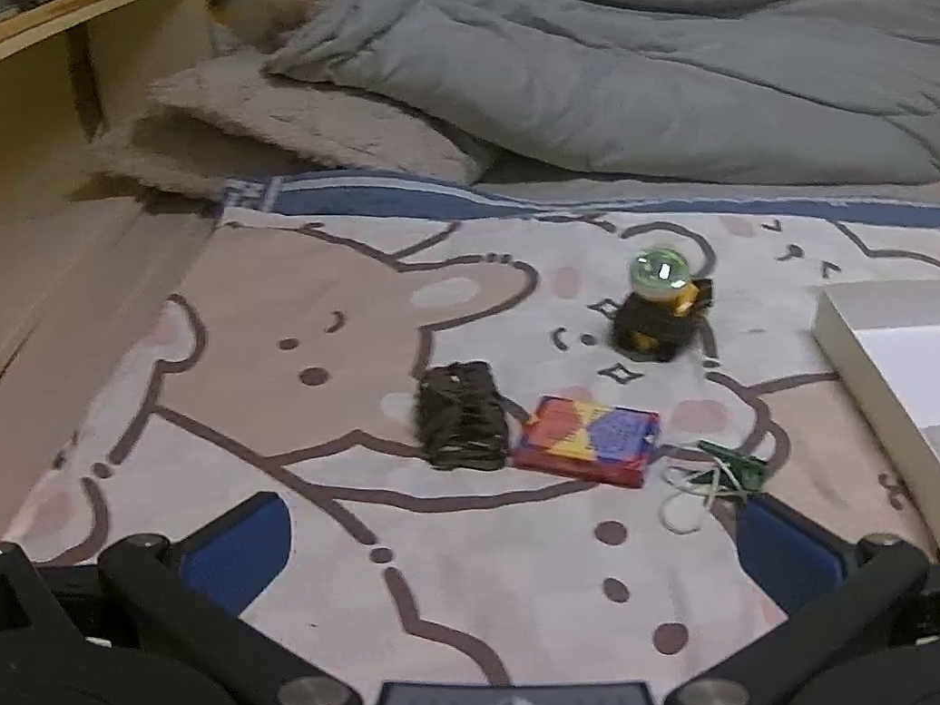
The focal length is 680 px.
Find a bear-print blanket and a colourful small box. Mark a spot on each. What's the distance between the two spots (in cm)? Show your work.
Bear-print blanket: pixel (334, 351), depth ~ 56.1 cm
Colourful small box: pixel (588, 439), depth ~ 46.0 cm
Gap in the image plane ~ 21.1 cm
Depth gap = 56.1 - 46.0 = 10.1 cm
Total distance = sqrt(gap in the image plane**2 + depth gap**2) = sqrt(21.1**2 + 10.1**2) = 23.4 cm
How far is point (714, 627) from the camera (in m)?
0.35
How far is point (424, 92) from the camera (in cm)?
78.3
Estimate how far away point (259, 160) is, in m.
0.77
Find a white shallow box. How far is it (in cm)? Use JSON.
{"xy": [860, 369], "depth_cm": 48.4}
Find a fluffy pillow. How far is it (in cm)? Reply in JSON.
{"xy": [298, 133], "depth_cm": 73.6}
